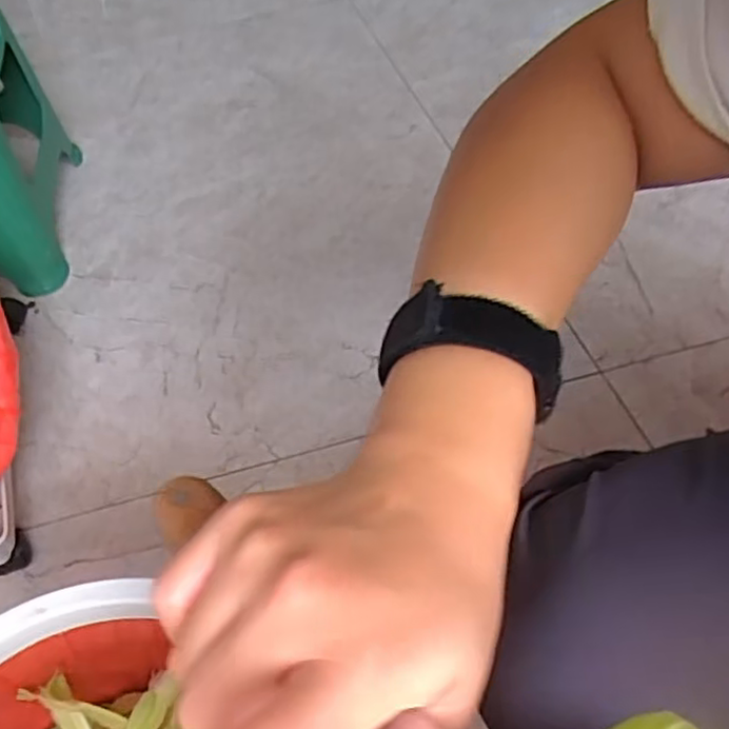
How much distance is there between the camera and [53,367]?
28.94 inches

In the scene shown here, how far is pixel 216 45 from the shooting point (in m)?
1.120

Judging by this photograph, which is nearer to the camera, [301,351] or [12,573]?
[12,573]

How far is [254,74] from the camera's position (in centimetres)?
113.1

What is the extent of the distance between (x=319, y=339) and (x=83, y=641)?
0.452m

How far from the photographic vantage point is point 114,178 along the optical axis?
984 millimetres

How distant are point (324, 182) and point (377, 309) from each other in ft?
0.717

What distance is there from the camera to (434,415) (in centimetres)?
22.8

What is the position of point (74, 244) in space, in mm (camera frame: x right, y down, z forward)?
(-363, -150, 847)

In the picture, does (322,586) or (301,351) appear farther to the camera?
(301,351)

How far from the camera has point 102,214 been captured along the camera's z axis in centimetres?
92.4

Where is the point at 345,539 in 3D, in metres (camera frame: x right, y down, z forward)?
(-0.006, 0.046, 0.187)

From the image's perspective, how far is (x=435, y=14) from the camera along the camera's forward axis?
112.7 cm

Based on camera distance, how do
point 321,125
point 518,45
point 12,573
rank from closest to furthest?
point 12,573 < point 321,125 < point 518,45

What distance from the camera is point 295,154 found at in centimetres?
93.8

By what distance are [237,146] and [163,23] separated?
410 mm

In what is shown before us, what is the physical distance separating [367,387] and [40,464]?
1.107 feet

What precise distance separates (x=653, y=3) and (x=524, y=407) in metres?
0.150

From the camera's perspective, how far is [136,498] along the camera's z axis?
644 mm

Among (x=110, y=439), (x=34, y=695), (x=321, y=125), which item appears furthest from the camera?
(x=321, y=125)

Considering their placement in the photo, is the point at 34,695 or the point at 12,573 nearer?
the point at 34,695

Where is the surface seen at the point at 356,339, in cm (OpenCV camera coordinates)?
(-1.1, -2.6, 76.0)

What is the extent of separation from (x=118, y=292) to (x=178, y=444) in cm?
22.4
